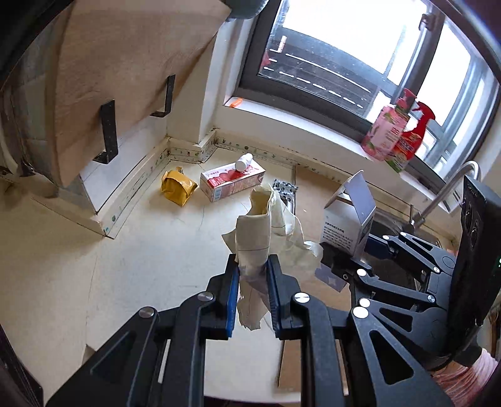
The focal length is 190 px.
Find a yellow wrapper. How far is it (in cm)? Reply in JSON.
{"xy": [177, 186], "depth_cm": 33.5}
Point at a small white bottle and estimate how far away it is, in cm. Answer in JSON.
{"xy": [243, 161], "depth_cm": 37.2}
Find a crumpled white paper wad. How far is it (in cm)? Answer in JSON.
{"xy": [266, 225], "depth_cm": 10.4}
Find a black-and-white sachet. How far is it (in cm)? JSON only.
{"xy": [284, 189], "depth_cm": 42.4}
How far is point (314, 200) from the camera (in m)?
0.440
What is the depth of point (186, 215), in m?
0.338
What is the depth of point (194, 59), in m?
0.258
